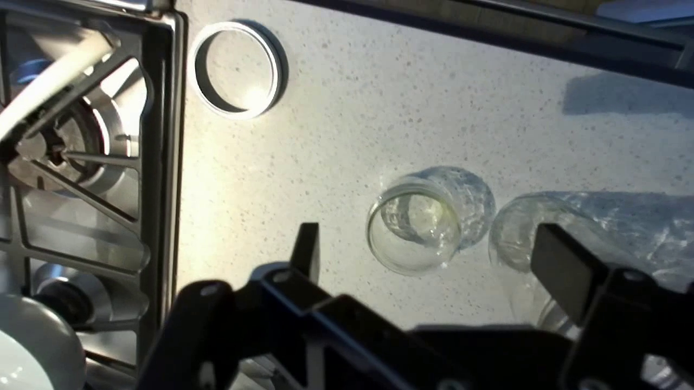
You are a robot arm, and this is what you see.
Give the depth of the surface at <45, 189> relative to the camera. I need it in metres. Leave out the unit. 0.442
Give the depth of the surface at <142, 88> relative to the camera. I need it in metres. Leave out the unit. 0.429
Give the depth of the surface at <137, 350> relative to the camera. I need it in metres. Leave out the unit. 0.456
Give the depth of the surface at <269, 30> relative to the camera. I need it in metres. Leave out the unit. 0.367
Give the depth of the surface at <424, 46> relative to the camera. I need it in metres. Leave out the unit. 0.356
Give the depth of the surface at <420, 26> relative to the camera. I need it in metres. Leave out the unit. 0.353
